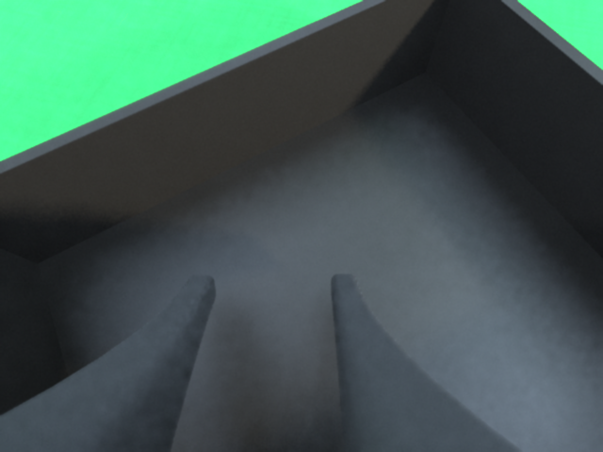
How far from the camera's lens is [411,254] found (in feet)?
0.385

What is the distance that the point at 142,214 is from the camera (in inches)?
5.05

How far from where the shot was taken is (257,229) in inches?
4.87

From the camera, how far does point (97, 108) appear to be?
0.498ft

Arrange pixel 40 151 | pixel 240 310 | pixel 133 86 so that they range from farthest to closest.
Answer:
pixel 133 86 → pixel 240 310 → pixel 40 151

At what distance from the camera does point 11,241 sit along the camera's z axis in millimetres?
109

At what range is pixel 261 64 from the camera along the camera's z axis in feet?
0.333

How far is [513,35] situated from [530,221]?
0.187 ft

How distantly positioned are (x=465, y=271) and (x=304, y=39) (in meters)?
0.084

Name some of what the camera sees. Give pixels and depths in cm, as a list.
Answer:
- tray (317, 186): 12.9 cm

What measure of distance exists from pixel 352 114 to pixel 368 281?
2.56 inches

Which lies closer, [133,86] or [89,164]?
[89,164]

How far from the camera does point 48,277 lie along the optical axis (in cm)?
12.1

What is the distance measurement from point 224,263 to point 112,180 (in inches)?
1.64

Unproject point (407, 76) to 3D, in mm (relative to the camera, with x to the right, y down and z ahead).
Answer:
(41, -58, 143)

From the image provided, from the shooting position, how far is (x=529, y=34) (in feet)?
0.329

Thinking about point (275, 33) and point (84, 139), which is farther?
point (275, 33)

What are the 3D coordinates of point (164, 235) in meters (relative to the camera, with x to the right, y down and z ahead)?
(-0.046, 0.003, 0.125)
